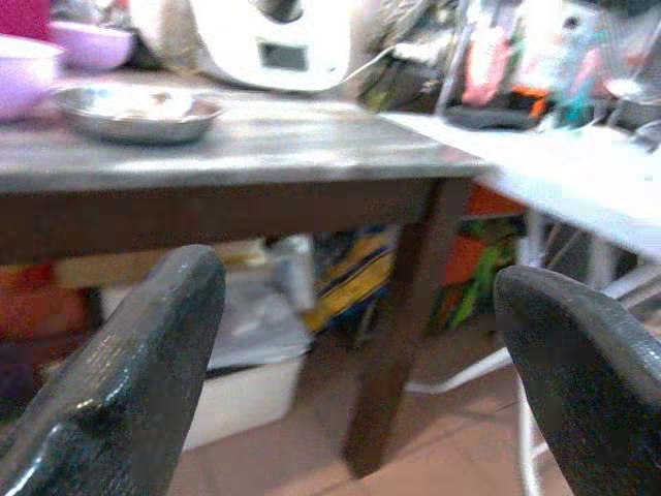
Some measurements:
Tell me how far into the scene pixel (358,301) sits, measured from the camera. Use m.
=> 0.987 metres
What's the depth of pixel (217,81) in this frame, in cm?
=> 79.7 centimetres
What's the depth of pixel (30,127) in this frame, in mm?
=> 387 millimetres
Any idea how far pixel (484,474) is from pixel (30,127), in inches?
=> 40.8 inches
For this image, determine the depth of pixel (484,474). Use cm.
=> 93.9 centimetres
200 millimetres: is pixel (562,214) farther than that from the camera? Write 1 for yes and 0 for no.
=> 1
